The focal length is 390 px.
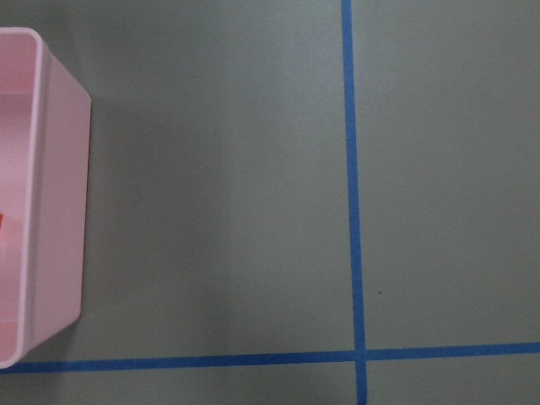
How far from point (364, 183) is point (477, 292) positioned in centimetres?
14.8

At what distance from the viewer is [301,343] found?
36.6 cm

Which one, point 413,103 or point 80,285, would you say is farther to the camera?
point 413,103

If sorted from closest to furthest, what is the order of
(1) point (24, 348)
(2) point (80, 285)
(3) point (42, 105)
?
(1) point (24, 348), (3) point (42, 105), (2) point (80, 285)

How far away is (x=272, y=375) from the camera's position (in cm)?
36.3

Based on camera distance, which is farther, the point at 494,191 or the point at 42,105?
the point at 494,191

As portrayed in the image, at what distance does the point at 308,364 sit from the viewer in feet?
1.195

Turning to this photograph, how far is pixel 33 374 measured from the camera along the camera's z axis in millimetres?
361

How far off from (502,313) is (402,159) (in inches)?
6.83

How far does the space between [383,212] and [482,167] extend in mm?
108

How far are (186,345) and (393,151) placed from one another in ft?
0.894

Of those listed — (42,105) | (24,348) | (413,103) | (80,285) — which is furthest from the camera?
(413,103)

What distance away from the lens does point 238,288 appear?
370 mm

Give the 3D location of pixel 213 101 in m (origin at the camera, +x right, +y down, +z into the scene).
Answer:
(-0.058, -0.099, 0.387)

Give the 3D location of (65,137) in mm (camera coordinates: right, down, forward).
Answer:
(-172, -53, 327)

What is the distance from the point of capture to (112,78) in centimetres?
38.9

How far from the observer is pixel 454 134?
0.385 meters

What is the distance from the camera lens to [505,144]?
38.5 centimetres

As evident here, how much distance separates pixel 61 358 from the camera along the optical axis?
14.29 inches

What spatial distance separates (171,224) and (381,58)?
0.266m

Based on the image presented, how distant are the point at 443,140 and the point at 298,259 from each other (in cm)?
18.5

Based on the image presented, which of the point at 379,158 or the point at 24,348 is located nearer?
the point at 24,348

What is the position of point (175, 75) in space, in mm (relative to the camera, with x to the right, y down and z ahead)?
(-95, -126, 390)
